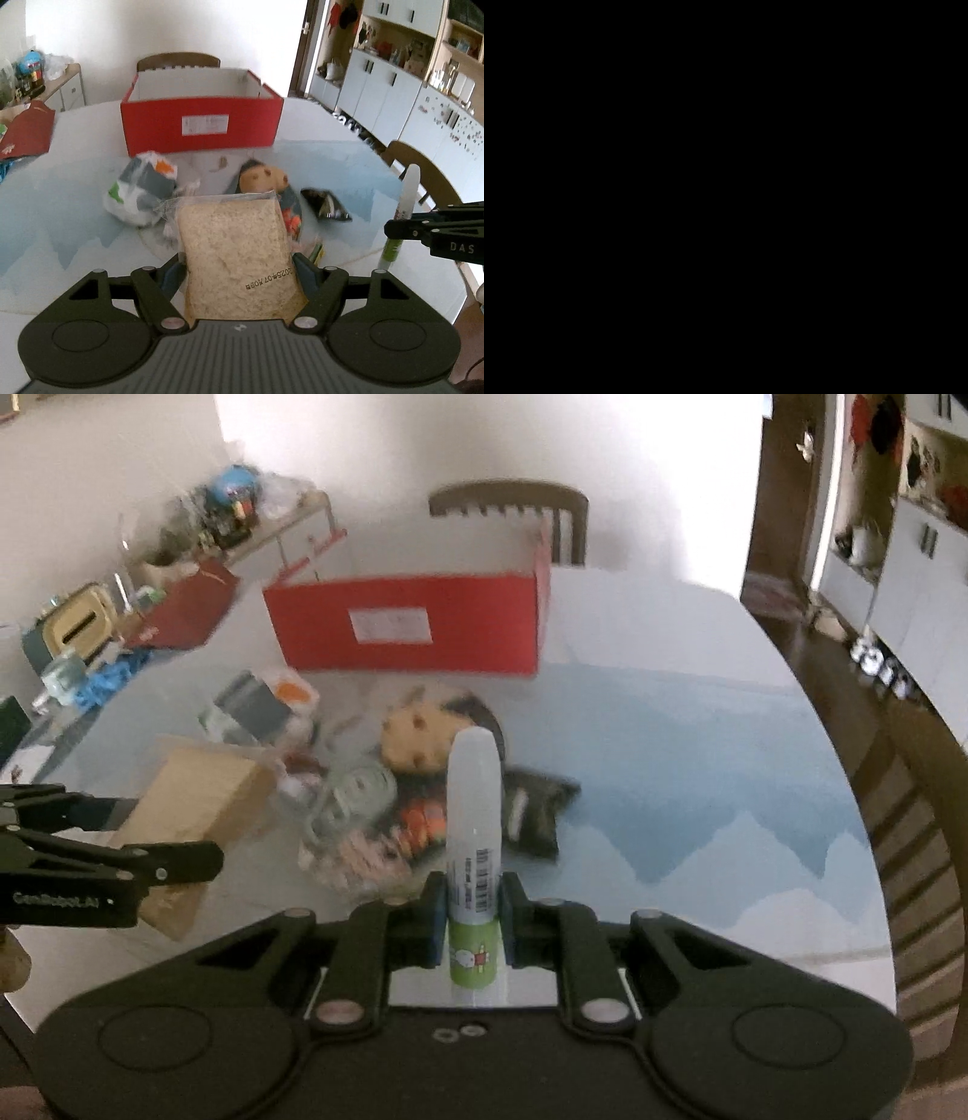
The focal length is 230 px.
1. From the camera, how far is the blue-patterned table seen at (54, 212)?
~0.245m
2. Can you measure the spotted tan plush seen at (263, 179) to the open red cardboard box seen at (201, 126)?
~0.140m
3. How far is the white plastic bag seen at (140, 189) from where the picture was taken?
~0.237m
